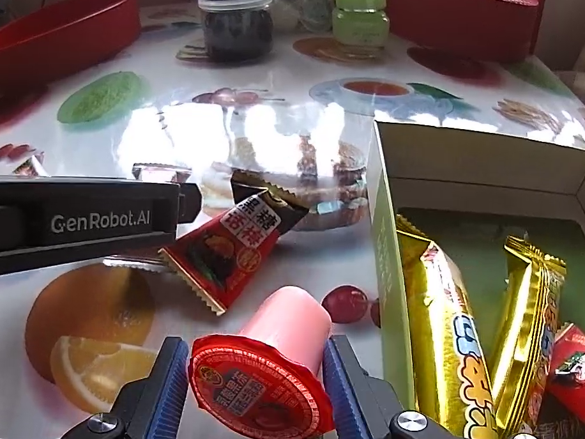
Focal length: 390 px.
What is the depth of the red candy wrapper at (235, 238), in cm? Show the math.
Real size ≈ 5.1 cm
Endpoints: (191, 283), (276, 198)
Apparent size = √((276 - 191)² + (283 - 198)²) = 120 px
Distance = focal length · real size / apparent size = 390 · 5.1 / 120 = 16.6 cm
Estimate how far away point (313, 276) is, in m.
0.168
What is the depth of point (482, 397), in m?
0.095
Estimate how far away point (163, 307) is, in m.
0.164
